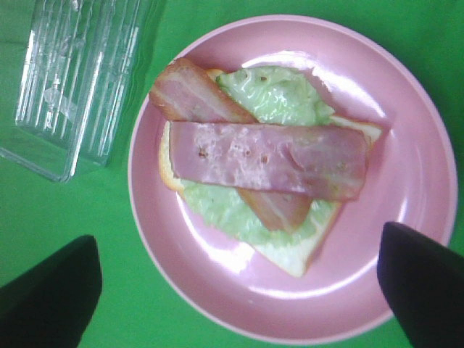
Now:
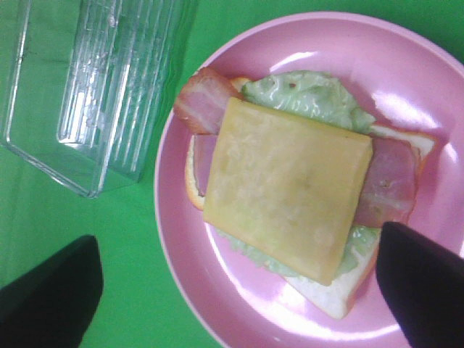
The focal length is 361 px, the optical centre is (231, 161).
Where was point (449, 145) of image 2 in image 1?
[392, 133]
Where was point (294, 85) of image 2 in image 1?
[265, 78]
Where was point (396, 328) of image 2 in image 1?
[347, 285]
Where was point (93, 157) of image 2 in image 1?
[57, 142]
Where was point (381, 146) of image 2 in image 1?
[339, 135]
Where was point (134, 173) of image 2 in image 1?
[101, 158]
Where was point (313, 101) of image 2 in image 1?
[282, 93]
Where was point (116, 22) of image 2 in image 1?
[79, 5]
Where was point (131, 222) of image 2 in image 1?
[99, 206]
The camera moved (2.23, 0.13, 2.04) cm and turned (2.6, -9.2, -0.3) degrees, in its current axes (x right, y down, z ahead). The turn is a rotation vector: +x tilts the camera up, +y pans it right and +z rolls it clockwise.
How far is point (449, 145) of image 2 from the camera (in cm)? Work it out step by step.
Same point in image 1: (392, 133)
Lens distortion: small
Without the rotation = (392, 133) rotated by (-2.6, 9.2, 0.3) degrees = (467, 149)
Shift in x = 467 − 449 = 18 px
Pixels from centre = 467 − 231 = 236 px
Depth = (focal length × move right − pixels from centre × move ahead) ÷ shift = (361 × 2.23 − 236 × 2.04) ÷ 18 = (805.03 − 481.44) ÷ 18 = 323.59 ÷ 18 = 18.0 cm
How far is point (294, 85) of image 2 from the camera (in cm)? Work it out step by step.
Same point in image 1: (265, 78)
Lens distortion: small
Without the rotation = (265, 78) rotated by (-2.6, 9.2, 0.3) degrees = (325, 93)
Shift in x = 325 − 294 = 31 px
Pixels from centre = 325 − 231 = 94 px
Depth = (focal length × move right − pixels from centre × move ahead) ÷ shift = (361 × 2.23 − 94 × 2.04) ÷ 31 = (805.03 − 191.76) ÷ 31 = 613.27 ÷ 31 = 19.8 cm
